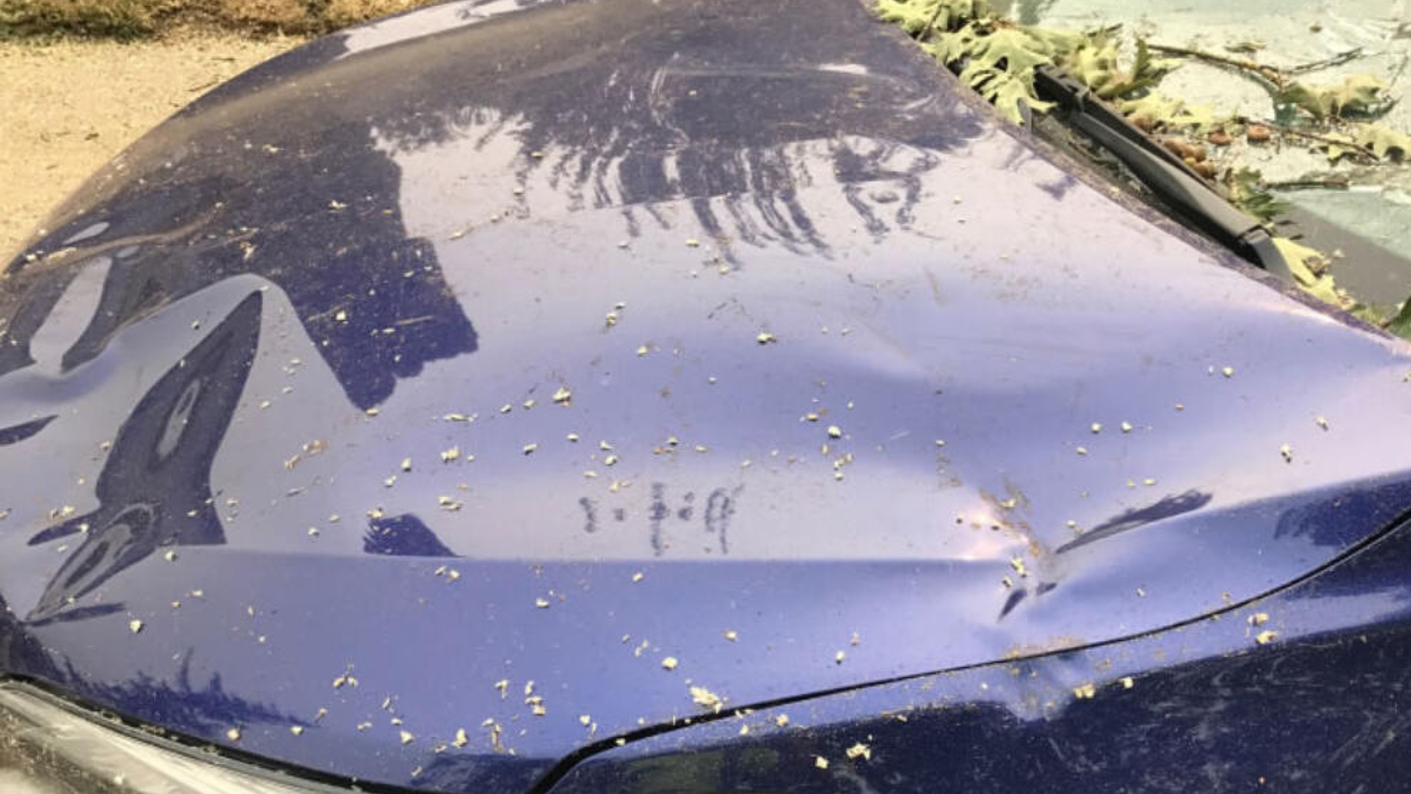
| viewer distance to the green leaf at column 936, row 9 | 100.7 in |
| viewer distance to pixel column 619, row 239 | 85.2 in |
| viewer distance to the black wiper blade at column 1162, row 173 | 89.7 in |
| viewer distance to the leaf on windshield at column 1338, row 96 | 94.5 in |
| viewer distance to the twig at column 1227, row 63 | 98.2 in |
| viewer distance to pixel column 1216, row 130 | 94.1 in |
